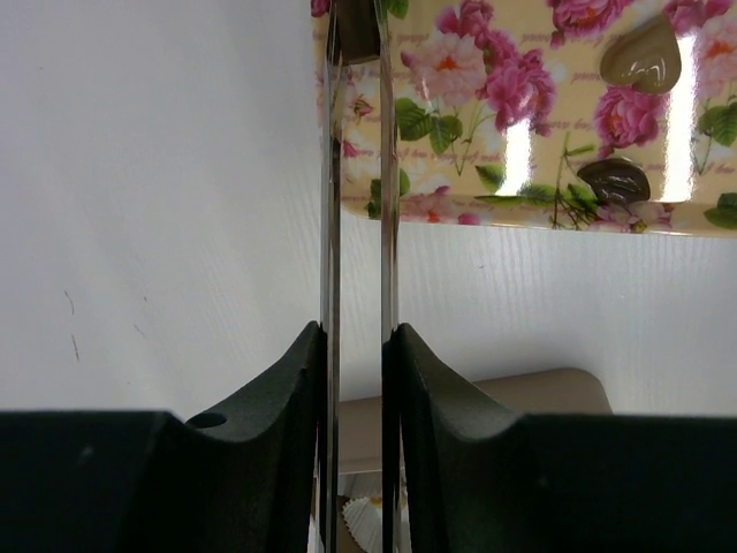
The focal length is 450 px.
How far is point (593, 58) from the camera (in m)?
0.187
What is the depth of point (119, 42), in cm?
22.6
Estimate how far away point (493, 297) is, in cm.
25.0
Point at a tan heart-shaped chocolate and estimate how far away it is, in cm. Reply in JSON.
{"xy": [645, 58], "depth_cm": 17.7}
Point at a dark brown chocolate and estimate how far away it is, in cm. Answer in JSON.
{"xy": [614, 181], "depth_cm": 19.8}
